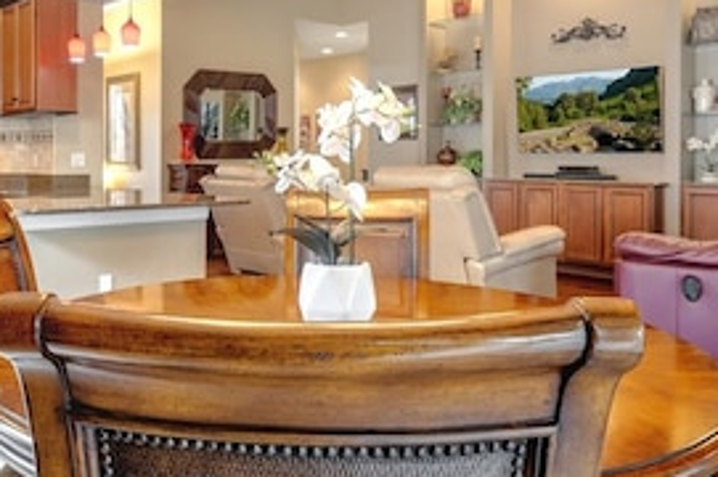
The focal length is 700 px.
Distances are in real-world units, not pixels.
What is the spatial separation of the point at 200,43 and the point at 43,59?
2.17 metres

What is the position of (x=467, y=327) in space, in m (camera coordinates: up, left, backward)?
(-0.05, -0.06, -0.47)

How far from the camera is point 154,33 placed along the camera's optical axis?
6754 mm

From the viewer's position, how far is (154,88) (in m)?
6.82

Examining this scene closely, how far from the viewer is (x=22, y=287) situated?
63.8 inches

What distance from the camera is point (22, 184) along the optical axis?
19.2ft

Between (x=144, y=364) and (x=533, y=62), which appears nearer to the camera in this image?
(x=144, y=364)

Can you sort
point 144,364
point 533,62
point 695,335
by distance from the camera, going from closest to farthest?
point 144,364
point 695,335
point 533,62

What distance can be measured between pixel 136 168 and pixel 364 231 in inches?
221

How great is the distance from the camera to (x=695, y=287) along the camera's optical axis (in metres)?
3.55

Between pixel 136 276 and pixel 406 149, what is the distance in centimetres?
443

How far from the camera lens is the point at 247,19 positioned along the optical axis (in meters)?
7.40

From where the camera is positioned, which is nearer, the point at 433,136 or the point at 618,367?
the point at 618,367

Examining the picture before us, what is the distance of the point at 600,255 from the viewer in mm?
6436

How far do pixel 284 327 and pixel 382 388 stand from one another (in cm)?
8

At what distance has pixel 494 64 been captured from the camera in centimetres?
707

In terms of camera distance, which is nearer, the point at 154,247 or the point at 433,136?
the point at 154,247

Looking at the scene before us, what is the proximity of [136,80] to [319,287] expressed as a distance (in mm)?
6532

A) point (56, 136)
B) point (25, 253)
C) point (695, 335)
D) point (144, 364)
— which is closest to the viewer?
point (144, 364)

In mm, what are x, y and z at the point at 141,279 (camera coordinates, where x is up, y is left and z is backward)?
(-236, 1328, -4101)

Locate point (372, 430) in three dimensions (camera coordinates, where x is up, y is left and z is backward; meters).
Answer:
(-0.13, 0.00, -0.50)

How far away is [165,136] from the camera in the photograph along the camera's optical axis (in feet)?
22.5

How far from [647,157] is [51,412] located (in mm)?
6644
